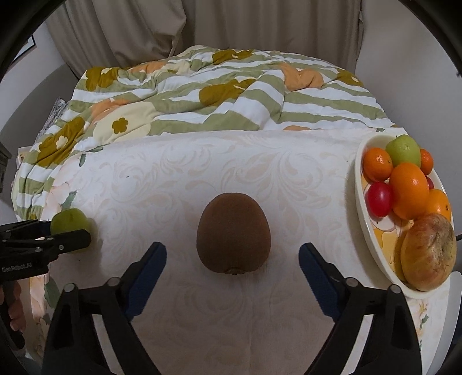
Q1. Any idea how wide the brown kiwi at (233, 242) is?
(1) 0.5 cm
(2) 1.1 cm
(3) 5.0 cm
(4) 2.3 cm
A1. 3

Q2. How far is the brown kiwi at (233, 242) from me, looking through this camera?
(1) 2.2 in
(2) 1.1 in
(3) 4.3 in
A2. 3

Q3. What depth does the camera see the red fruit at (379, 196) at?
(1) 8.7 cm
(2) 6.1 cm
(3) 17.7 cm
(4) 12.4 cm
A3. 4

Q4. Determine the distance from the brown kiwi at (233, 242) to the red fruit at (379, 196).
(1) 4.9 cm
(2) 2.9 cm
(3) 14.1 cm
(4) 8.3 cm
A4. 3

